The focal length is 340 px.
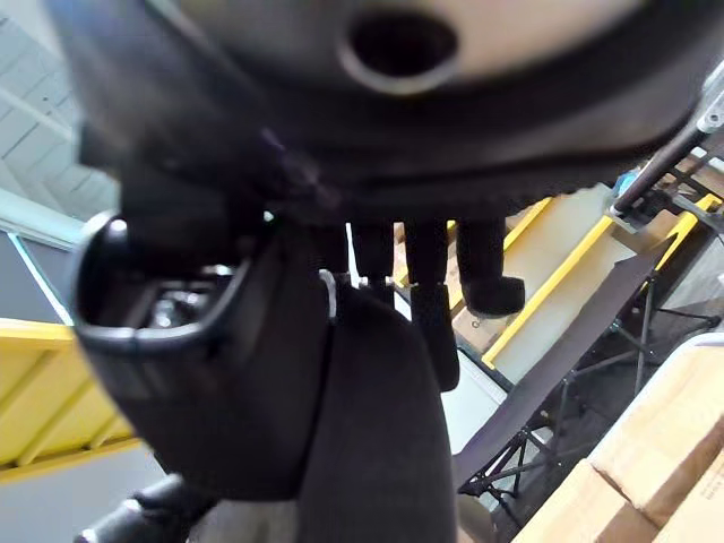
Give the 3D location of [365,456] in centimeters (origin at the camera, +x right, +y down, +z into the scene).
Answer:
(-0.1, 3.1, 6.0)

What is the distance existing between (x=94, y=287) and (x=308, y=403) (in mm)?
38

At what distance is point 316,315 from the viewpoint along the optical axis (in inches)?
2.62

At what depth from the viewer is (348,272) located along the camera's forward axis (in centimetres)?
13.1

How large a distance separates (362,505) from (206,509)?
4.3cm

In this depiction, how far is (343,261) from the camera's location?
12.7cm

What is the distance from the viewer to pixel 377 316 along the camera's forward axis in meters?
0.078

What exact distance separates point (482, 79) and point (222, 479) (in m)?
0.077

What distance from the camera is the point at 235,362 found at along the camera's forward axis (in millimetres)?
49

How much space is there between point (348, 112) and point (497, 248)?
0.327ft

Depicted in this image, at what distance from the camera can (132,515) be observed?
90 mm

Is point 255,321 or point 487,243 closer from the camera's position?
point 255,321

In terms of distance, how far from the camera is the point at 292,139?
5.0 cm

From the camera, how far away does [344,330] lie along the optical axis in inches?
2.90

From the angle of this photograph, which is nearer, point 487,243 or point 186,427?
point 186,427

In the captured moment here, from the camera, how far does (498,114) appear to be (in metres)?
0.050

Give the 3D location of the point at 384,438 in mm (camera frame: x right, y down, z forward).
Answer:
(3, 29, 62)

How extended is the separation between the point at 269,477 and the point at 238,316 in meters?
0.031

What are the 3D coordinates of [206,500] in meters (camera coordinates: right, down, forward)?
(-0.037, 0.051, 0.078)

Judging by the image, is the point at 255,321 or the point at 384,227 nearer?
the point at 255,321
